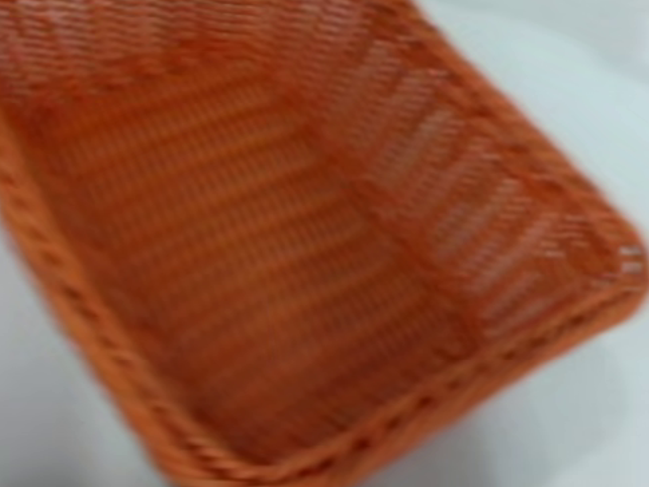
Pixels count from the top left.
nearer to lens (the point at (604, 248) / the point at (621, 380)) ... the point at (604, 248)
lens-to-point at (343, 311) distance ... 361 mm
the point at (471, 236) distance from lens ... 368 mm
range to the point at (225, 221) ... 379 mm
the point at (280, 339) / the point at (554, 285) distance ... 118 mm
